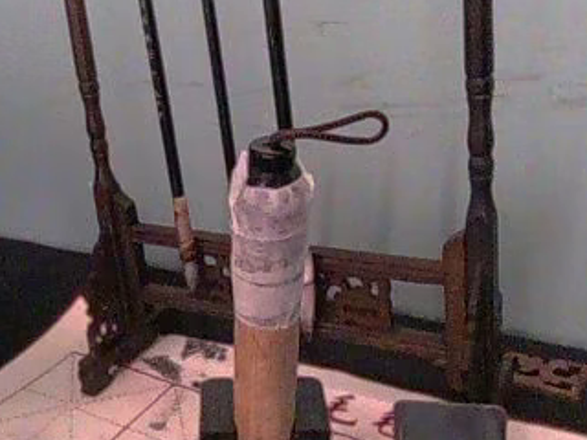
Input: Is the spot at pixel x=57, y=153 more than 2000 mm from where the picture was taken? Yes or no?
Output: No
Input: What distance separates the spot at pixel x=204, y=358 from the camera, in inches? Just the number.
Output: 20.6
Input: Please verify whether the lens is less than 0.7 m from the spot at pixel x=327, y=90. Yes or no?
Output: Yes
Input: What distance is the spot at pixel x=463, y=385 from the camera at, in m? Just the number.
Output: 0.387
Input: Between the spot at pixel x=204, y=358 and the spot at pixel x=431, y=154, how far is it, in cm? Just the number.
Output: 21.5
